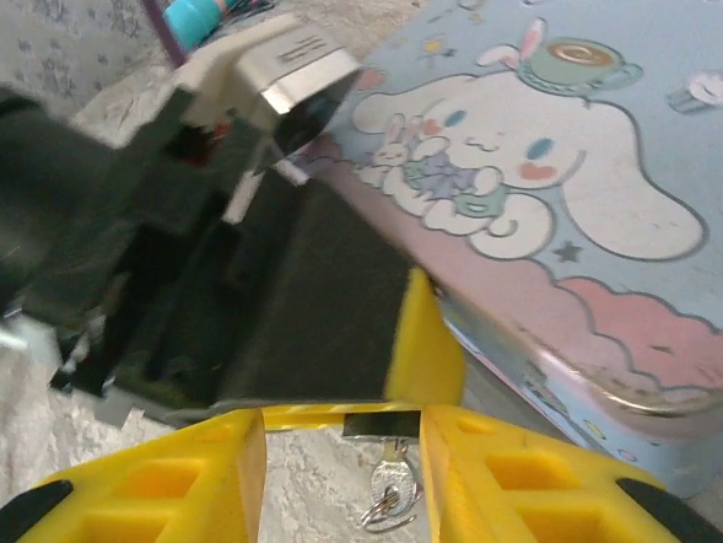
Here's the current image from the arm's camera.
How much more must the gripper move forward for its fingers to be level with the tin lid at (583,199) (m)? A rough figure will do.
0.04m

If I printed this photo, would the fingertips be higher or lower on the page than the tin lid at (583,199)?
lower

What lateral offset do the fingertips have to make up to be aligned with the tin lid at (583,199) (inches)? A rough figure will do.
right: 2in

